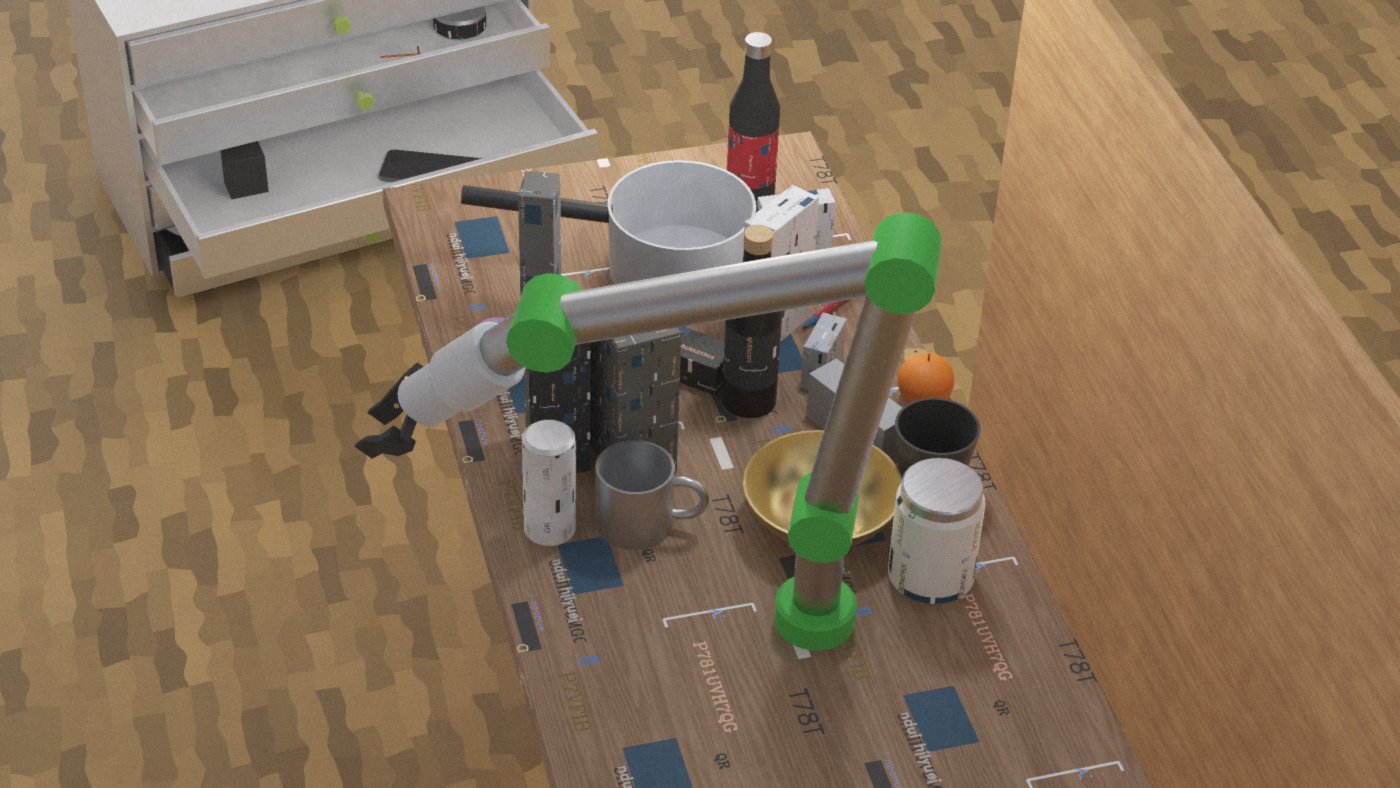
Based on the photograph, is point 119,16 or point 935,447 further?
point 119,16

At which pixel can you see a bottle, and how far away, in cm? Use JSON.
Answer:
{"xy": [752, 346], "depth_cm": 257.8}

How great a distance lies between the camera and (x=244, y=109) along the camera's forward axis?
3.590 meters

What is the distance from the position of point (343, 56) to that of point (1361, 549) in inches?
78.42

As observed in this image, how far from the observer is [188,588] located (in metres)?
3.315

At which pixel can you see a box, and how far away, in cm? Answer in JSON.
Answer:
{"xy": [823, 345], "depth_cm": 264.7}

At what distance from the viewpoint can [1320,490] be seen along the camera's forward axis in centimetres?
245.0

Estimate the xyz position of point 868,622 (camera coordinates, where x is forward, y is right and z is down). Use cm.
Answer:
(242.1, 16.8, 22.8)

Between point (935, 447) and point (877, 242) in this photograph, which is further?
point (935, 447)

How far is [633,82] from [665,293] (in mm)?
2197

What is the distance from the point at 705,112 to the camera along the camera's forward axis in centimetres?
420.8

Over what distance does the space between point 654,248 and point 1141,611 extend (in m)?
0.769

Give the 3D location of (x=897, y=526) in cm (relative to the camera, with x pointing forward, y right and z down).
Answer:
(240.5, 19.6, 13.2)

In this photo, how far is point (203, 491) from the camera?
3.459m

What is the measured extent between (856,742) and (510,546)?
0.426 meters

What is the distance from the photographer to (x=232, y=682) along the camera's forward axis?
125.57 inches

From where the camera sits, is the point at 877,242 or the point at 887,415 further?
the point at 887,415

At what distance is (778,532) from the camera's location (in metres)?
2.453

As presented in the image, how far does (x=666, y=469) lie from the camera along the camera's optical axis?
2.494m
